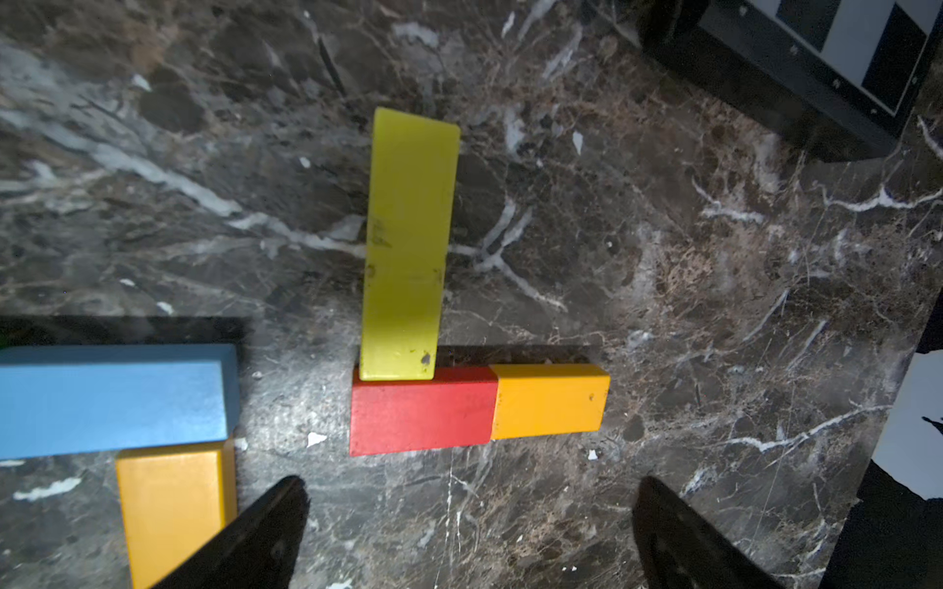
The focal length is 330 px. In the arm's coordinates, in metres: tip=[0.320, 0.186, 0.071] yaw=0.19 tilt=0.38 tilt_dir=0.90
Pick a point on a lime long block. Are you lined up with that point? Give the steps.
Lime long block: at (408, 243)
Going straight down, the gripper lands at: (436, 405)
Offset right in the picture ≈ -0.010 m
Offset up in the picture ≈ 0.063 m
Picture right, in the arm's axes = (cos(yaw), sin(yaw)) = (cos(0.19), sin(0.19)) = (0.982, 0.189)
Picture up, in the arm's axes = (-sin(yaw), cos(yaw)) = (-0.189, 0.982)
Move = offset right × picture right + offset up × picture up = -0.010 × (0.982, 0.189) + 0.063 × (-0.189, 0.982) = (-0.022, 0.060) m
Goal = tip + move = (0.320, 0.186) + (-0.022, 0.060) = (0.298, 0.246) m
Length of the move = √((-0.022)² + 0.060²) = 0.064 m
Lined up (within 0.02 m)? 0.064 ≥ 0.02, so no
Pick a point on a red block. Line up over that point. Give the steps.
Red block: at (424, 410)
Going straight down, the gripper lands at: (436, 405)
Offset right in the picture ≈ -0.005 m
Offset up in the picture ≈ -0.001 m
Picture right, in the arm's axes = (cos(yaw), sin(yaw)) = (cos(0.19), sin(0.19)) = (0.982, 0.189)
Picture up, in the arm's axes = (-sin(yaw), cos(yaw)) = (-0.189, 0.982)
Move = offset right × picture right + offset up × picture up = -0.005 × (0.982, 0.189) + (-0.001) × (-0.189, 0.982) = (-0.005, -0.002) m
Goal = tip + move = (0.320, 0.186) + (-0.005, -0.002) = (0.315, 0.184) m
Length of the move = √((-0.005)² + (-0.002)²) = 0.005 m
Already lined up (within 0.02 m)? 0.005 < 0.02, so yes
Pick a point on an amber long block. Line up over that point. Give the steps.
Amber long block: at (174, 509)
Going straight down, the gripper lands at: (436, 405)
Offset right in the picture ≈ -0.095 m
Offset up in the picture ≈ -0.023 m
Picture right, in the arm's axes = (cos(yaw), sin(yaw)) = (cos(0.19), sin(0.19)) = (0.982, 0.189)
Picture up, in the arm's axes = (-sin(yaw), cos(yaw)) = (-0.189, 0.982)
Move = offset right × picture right + offset up × picture up = -0.095 × (0.982, 0.189) + (-0.023) × (-0.189, 0.982) = (-0.089, -0.041) m
Goal = tip + move = (0.320, 0.186) + (-0.089, -0.041) = (0.231, 0.145) m
Length of the move = √((-0.089)² + (-0.041)²) = 0.098 m
Already lined up (within 0.02 m)? 0.098 ≥ 0.02, so no
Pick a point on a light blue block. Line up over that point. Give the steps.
Light blue block: at (111, 401)
Going straight down, the gripper lands at: (436, 405)
Offset right in the picture ≈ -0.104 m
Offset up in the picture ≈ 0.018 m
Picture right, in the arm's axes = (cos(yaw), sin(yaw)) = (cos(0.19), sin(0.19)) = (0.982, 0.189)
Picture up, in the arm's axes = (-sin(yaw), cos(yaw)) = (-0.189, 0.982)
Move = offset right × picture right + offset up × picture up = -0.104 × (0.982, 0.189) + 0.018 × (-0.189, 0.982) = (-0.106, -0.002) m
Goal = tip + move = (0.320, 0.186) + (-0.106, -0.002) = (0.214, 0.184) m
Length of the move = √((-0.106)² + (-0.002)²) = 0.106 m
Already lined up (within 0.02 m)? 0.106 ≥ 0.02, so no
